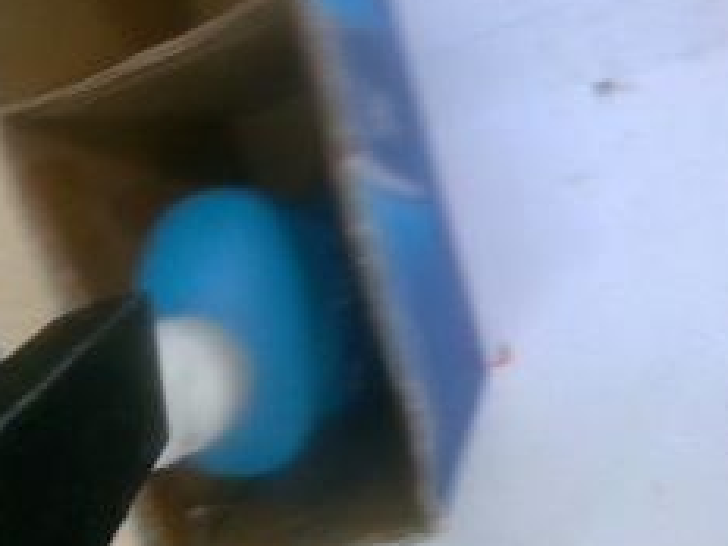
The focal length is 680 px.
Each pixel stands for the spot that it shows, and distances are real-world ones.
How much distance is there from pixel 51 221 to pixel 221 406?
82 mm

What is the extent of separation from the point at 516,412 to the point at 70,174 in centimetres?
23.3

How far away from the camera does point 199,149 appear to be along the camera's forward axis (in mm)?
307

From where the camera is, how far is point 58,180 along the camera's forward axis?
8.31 inches

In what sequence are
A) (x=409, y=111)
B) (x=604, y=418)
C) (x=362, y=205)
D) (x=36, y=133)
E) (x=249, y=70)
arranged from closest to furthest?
1. (x=362, y=205)
2. (x=36, y=133)
3. (x=249, y=70)
4. (x=409, y=111)
5. (x=604, y=418)

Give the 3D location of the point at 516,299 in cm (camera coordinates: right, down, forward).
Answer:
(7.5, 1.3, 33.3)

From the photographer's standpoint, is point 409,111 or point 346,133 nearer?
point 346,133

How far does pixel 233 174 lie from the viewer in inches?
13.26

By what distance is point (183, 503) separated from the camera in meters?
0.226

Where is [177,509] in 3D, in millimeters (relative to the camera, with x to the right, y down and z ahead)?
(-61, 78, 223)

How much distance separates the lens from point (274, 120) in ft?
1.117

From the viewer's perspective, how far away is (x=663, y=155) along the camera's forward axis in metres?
0.308

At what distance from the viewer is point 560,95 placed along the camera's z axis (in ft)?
1.031

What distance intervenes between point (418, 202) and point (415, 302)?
64mm

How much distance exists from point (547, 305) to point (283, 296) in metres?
0.175

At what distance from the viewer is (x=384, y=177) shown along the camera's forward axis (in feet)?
0.682

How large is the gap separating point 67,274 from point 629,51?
9.85 inches

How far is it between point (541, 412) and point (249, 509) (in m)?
0.170

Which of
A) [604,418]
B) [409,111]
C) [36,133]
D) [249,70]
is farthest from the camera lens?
[604,418]

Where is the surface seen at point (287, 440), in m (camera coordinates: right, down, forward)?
(-0.022, 0.049, 0.199)

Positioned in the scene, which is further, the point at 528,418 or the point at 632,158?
the point at 528,418

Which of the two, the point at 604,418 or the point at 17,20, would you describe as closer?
the point at 17,20

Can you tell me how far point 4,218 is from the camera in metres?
0.420
